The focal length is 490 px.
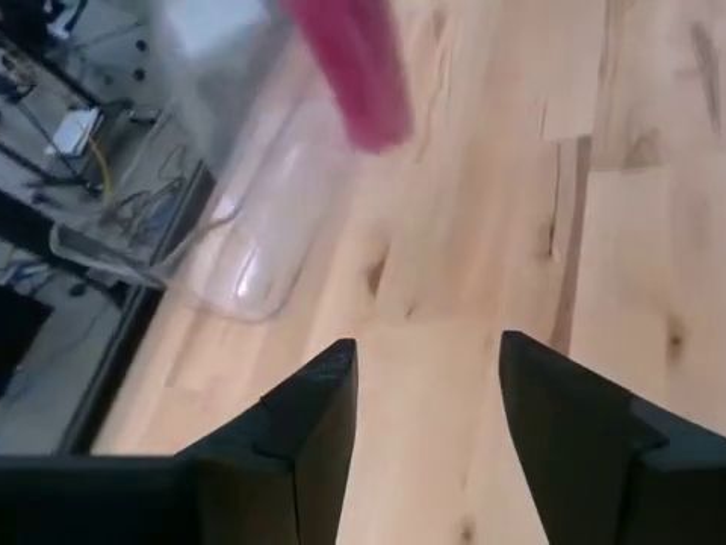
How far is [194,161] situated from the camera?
1.680 ft

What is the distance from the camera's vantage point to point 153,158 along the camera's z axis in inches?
98.00

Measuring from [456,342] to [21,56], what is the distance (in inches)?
118.35

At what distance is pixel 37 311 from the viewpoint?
2.22 metres

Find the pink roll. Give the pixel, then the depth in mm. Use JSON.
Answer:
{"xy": [357, 76], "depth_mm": 256}

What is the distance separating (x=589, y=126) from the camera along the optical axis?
1.068ft

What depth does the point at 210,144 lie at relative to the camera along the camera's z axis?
52.3 centimetres

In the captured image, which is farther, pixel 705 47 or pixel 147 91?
pixel 147 91

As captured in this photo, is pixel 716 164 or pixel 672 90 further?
pixel 672 90

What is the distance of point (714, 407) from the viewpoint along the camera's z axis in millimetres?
218

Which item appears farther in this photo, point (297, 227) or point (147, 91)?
point (147, 91)

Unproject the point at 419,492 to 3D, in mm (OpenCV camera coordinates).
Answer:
(31, 120, 264)

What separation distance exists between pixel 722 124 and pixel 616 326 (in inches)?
5.61

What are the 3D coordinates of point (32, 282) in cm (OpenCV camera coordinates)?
(-152.7, 4.6, 231.4)

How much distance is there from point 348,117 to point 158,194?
2231 millimetres

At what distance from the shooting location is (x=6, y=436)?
1.96 m

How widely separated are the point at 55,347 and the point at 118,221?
622mm

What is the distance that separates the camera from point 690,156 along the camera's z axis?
11.07 inches
